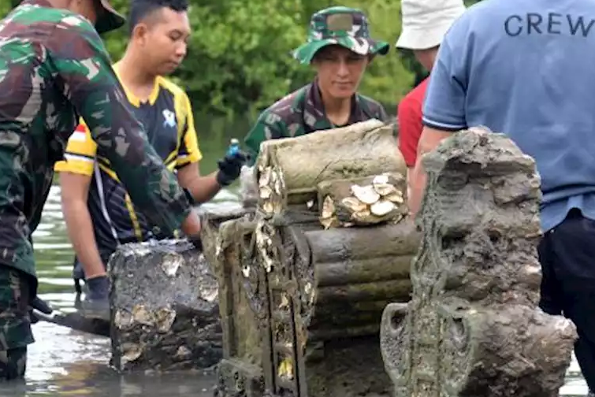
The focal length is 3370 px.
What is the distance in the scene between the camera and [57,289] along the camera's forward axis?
71.5ft

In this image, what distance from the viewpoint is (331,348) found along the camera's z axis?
1127 cm

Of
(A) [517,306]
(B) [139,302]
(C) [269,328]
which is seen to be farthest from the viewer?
(B) [139,302]

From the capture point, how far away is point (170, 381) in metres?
14.5

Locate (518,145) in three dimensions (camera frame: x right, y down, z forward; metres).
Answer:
(0.73, -0.18, 11.16)

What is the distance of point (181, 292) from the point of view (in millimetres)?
14965

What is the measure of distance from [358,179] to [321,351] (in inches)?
23.9

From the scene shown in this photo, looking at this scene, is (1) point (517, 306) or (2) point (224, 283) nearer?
(1) point (517, 306)

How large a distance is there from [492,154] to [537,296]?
0.43 m

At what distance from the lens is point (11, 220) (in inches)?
520

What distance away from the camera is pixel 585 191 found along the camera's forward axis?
11.1 m

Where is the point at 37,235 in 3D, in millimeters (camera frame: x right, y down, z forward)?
(-2242, 316, 28991)

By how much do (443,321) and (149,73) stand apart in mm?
7319

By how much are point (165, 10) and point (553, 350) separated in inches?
298

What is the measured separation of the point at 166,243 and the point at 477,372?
5863 millimetres

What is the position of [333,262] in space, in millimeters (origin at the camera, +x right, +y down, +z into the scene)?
(117, 207, 10846)

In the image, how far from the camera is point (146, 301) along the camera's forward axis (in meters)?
14.9

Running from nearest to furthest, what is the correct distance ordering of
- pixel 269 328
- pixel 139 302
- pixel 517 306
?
pixel 517 306, pixel 269 328, pixel 139 302

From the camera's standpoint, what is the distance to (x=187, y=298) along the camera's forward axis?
49.1ft

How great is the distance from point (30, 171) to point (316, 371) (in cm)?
244

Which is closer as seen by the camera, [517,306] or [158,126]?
[517,306]

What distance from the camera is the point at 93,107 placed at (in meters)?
13.0

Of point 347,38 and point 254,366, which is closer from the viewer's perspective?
point 254,366
